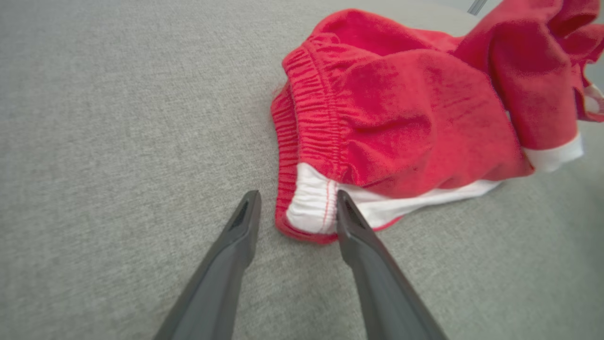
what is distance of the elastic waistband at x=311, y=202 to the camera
The camera sees the elastic waistband at x=311, y=202 at a depth of 9.7 centimetres.
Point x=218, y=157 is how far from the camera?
Relative to the camera, point x=218, y=157 sits at a depth of 11.6 centimetres.
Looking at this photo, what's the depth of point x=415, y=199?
Looking through the camera, point x=415, y=199 is about 12.1 centimetres away.
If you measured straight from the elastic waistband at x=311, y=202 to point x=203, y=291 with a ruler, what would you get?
The Euclidean distance from the elastic waistband at x=311, y=202 to point x=203, y=291 measures 5.1 centimetres.
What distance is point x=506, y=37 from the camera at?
Point x=506, y=37 is at a depth of 9.8 centimetres.
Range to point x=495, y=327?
In this image, the depth of point x=495, y=327 is roughly 11.4 centimetres.
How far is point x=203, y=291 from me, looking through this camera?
The distance from the camera to point x=203, y=291 is 6.2 centimetres.
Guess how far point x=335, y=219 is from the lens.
The distance between the camera and point x=335, y=219 comes out to 9.8 centimetres.
